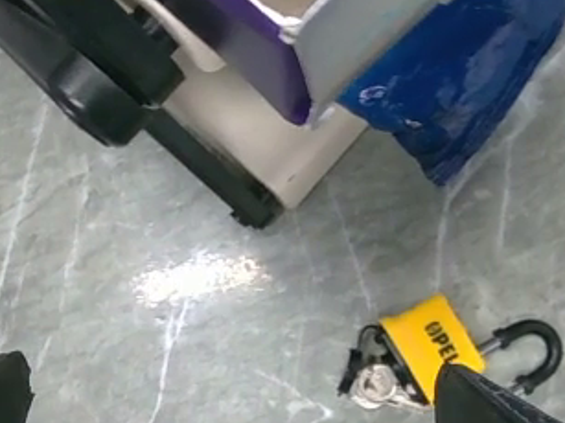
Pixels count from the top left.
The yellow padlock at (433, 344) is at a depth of 34 cm.
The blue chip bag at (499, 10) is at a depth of 33 cm.
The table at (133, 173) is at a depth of 40 cm.
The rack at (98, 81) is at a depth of 17 cm.
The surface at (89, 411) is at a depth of 38 cm.
